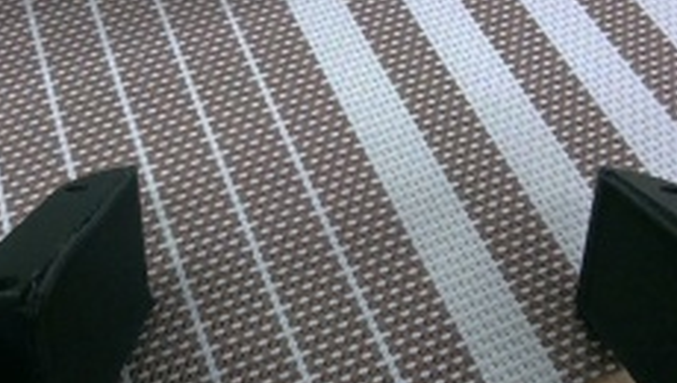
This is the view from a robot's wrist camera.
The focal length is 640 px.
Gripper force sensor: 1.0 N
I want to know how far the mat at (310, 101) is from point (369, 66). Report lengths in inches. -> 0.6 inches
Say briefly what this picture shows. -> A gripper with two dark fingers is held over a brown and white striped woven surface.
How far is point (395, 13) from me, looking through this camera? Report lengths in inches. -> 5.3 inches
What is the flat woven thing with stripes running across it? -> It looks like a woven mat or a similar woven covering.
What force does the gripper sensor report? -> The gripper force sensor reports 1.0 N.
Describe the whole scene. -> A brown woven surface with pale stripes fills the view, with thin stripes on the left and wide ones on the right. Two dark gripper fingers come in from the lower left and lower right, with nothing held between them.
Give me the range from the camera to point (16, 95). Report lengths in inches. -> 4.8 inches
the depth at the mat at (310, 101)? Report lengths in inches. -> 4.8 inches
